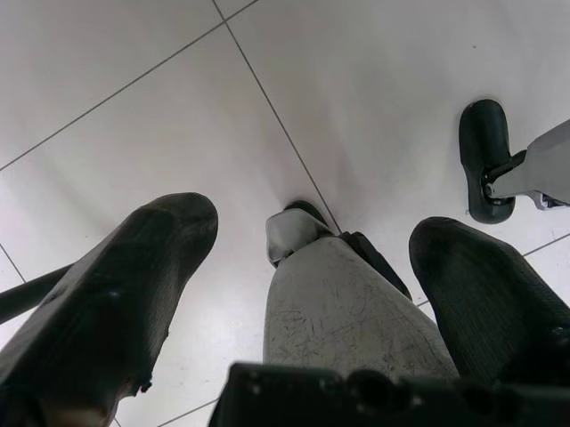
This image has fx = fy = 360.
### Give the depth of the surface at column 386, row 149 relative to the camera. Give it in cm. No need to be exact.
56 cm

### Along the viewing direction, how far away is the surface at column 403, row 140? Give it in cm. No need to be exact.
56 cm

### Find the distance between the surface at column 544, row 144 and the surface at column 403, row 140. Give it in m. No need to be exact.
0.21 m

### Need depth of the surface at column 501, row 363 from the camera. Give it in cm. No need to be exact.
7 cm

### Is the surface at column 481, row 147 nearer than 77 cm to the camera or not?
yep

